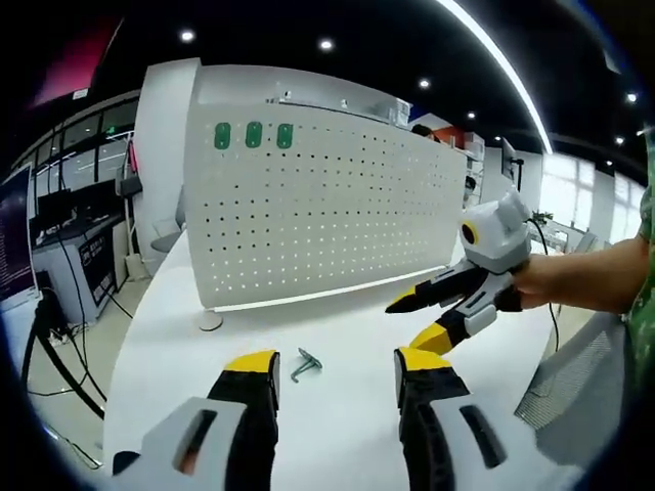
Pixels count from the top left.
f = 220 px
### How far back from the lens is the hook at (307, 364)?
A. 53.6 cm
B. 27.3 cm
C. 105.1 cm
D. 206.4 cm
B.

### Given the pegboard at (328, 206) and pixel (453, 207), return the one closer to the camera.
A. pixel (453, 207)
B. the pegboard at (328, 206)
B.

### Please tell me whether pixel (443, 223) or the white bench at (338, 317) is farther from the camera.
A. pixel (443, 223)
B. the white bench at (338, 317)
A.

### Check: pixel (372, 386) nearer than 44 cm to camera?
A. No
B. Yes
B.

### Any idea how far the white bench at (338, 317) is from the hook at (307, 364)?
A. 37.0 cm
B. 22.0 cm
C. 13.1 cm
C.

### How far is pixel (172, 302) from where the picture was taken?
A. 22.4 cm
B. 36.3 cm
B.

